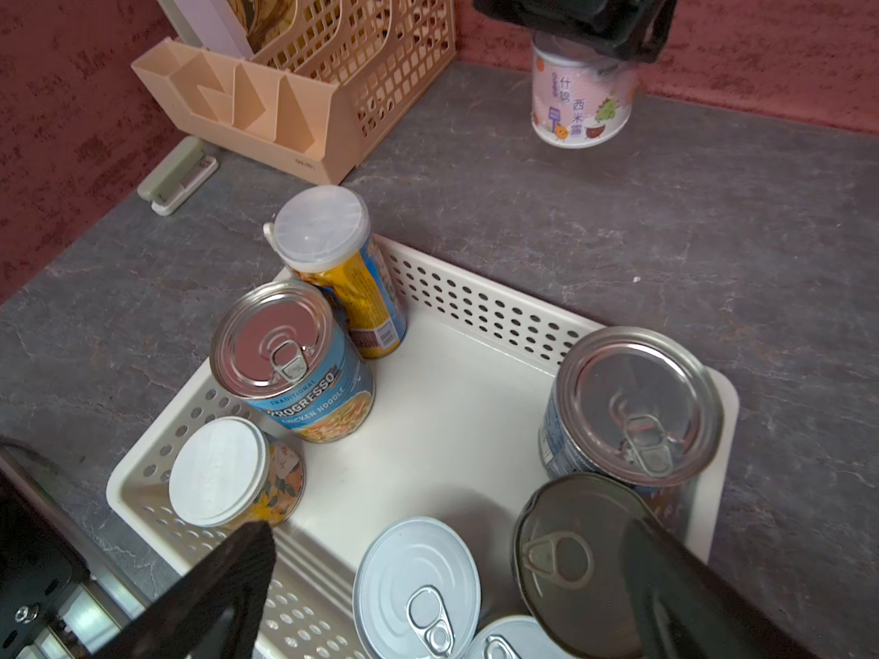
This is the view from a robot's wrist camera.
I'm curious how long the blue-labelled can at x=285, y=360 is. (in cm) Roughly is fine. About 13 centimeters.
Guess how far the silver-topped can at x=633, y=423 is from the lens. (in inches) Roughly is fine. About 8 inches.
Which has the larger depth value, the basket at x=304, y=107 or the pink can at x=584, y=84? The basket.
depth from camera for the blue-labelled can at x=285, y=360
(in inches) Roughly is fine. About 10 inches.
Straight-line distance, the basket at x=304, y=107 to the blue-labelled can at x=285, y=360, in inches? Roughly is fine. About 15 inches.
